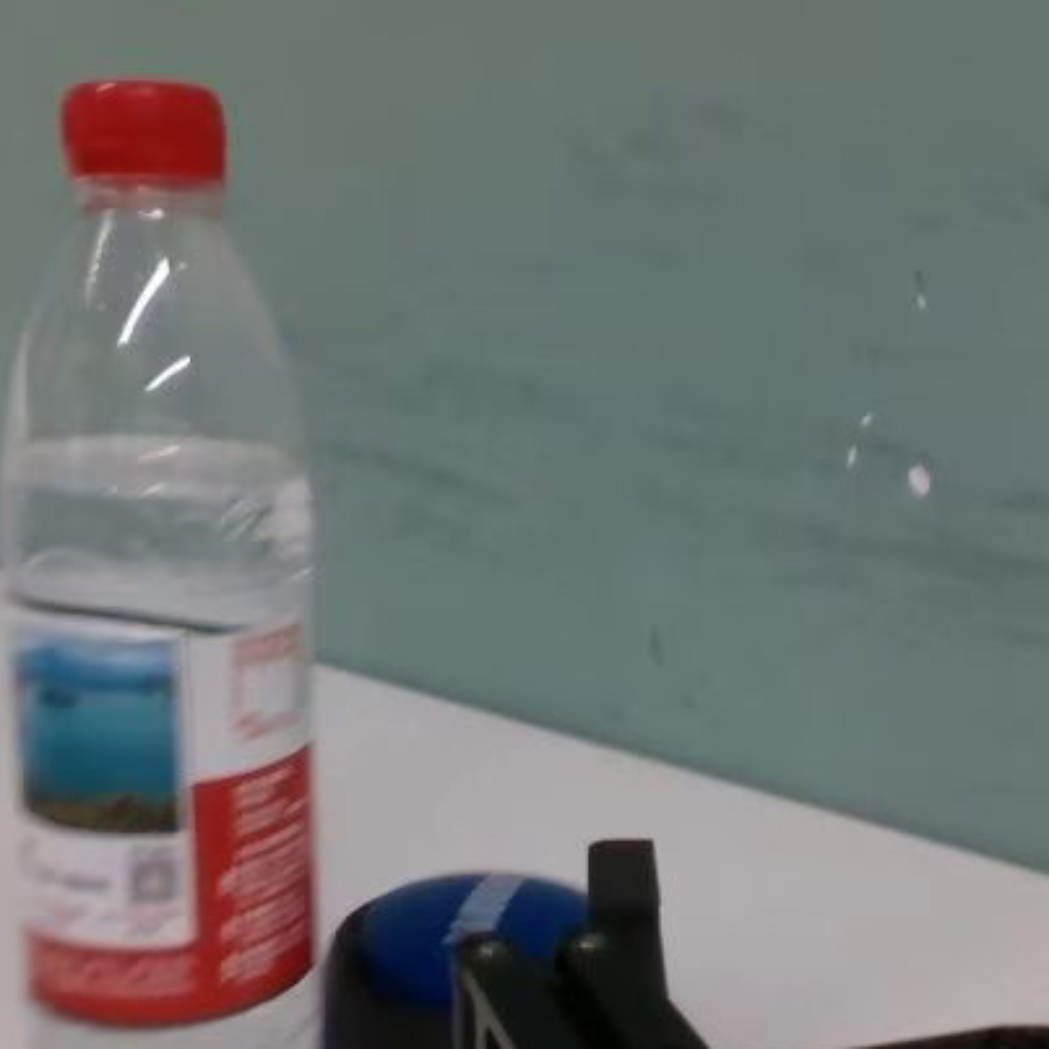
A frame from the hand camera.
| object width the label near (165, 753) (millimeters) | 58 |
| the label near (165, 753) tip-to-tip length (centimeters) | 8 |
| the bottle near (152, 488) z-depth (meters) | 0.31 |
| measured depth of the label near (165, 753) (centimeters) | 32 |
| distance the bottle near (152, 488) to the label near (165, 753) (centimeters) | 5 |
